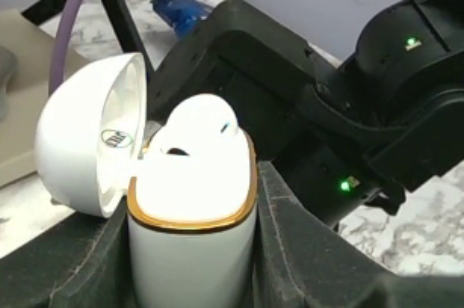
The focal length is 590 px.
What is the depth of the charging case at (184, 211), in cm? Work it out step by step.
True size ≈ 5.0 cm
Endpoints: (81, 70), (247, 297)
Apparent size = √((247 - 81)² + (297 - 70)²) = 281 px
Distance from the camera = focal length × true size / apparent size = 590 × 5.0 / 281 = 10.5 cm
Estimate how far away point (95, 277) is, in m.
0.080
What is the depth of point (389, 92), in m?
0.260
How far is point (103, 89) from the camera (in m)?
0.101
